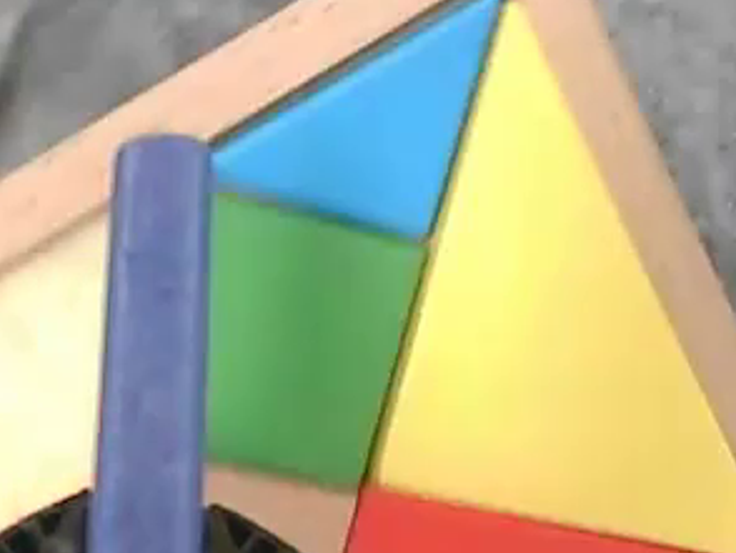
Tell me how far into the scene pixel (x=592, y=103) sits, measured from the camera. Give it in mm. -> 169 mm
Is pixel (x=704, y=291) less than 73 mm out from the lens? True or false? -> False
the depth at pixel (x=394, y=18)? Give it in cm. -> 16.1 cm
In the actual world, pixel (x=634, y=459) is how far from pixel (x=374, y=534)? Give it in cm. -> 4.1 cm
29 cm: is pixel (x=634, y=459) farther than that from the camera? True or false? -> False
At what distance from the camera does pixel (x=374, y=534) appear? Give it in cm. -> 16.6 cm
